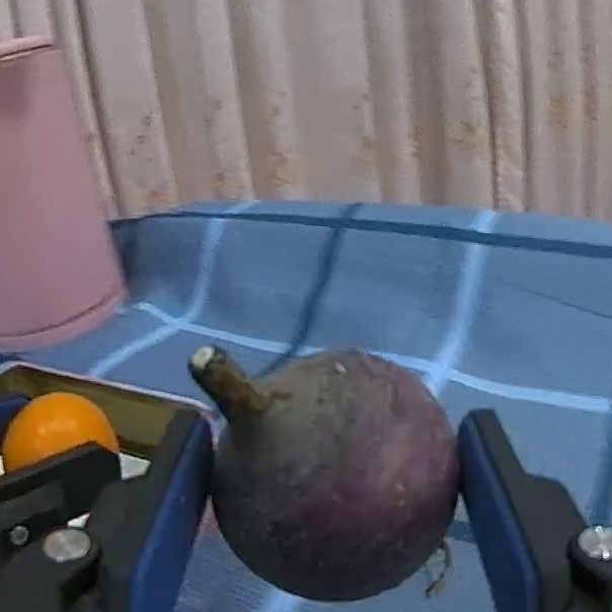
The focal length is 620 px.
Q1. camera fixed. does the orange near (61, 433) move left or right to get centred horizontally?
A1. Right.

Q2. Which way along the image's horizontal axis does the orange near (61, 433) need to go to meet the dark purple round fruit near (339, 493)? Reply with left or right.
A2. Right.

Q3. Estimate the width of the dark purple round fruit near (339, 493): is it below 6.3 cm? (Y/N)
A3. Y.

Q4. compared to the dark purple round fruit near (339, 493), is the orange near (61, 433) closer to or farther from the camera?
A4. Farther.

